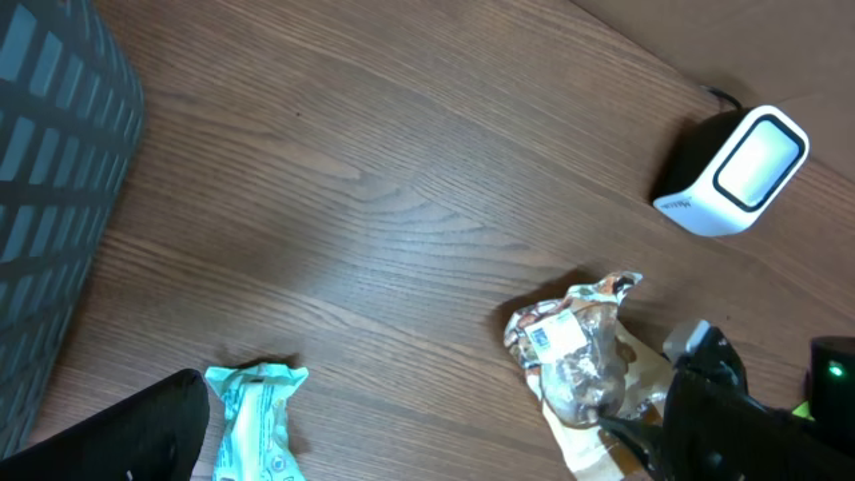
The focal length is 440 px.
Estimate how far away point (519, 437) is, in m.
0.457
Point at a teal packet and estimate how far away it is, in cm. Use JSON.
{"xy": [254, 389], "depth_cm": 34.0}
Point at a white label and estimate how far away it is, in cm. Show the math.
Location: (556, 336)
Opposite edges: (533, 348), (579, 325)
Size in the image = √((579 − 533)² + (348 − 325)²) = 51 px
Physical size ≈ 5.2 cm
Distance = focal length × physical size / size in the image = 440 × 5.2 / 51 = 44.9 cm
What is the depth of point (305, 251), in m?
0.386
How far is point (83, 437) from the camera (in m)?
0.064
